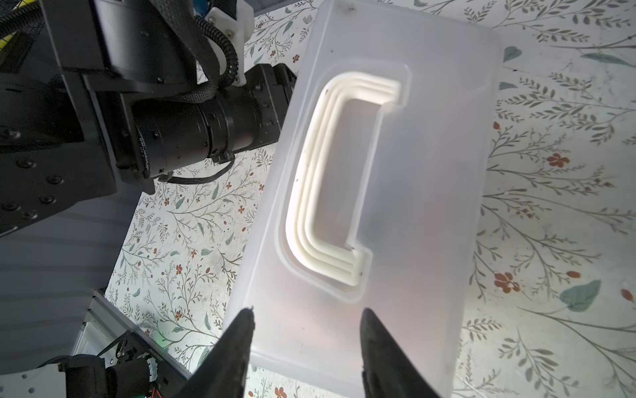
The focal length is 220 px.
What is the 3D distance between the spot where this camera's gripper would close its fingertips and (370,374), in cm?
3.0

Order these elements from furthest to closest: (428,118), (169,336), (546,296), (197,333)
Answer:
(169,336), (197,333), (546,296), (428,118)

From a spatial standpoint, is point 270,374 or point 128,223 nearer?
point 270,374

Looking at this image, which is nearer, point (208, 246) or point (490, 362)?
point (490, 362)

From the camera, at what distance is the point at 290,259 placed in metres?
0.12

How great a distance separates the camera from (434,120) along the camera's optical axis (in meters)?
0.13

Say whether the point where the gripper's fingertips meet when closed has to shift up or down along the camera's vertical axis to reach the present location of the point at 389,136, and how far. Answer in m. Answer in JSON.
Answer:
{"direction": "up", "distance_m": 0.081}

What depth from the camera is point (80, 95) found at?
0.12 m

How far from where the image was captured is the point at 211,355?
0.07 meters

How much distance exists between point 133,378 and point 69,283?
33.8cm

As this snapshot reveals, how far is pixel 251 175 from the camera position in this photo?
0.42 meters

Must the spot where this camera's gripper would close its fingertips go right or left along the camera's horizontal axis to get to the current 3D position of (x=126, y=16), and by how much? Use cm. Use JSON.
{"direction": "left", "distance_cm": 9.2}

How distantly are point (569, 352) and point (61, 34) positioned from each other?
404mm

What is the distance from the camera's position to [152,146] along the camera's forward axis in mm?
155

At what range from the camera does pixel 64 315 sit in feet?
1.74

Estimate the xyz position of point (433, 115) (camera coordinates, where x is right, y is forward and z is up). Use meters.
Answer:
(0.073, 0.127, 0.042)

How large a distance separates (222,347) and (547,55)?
0.40m

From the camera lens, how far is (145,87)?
132 millimetres

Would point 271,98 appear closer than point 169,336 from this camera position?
Yes

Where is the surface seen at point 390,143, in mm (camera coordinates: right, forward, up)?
(48, 128, 27)

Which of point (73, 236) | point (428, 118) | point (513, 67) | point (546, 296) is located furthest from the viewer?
point (73, 236)

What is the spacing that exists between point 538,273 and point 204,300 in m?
0.45

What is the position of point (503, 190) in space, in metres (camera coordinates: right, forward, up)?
(0.211, 0.238, 0.004)

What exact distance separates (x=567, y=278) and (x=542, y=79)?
0.20 m

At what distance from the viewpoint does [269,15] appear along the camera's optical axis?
1.719ft

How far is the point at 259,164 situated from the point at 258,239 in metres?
0.30

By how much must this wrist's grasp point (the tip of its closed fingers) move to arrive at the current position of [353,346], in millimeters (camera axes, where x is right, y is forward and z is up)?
(26, 22, -24)
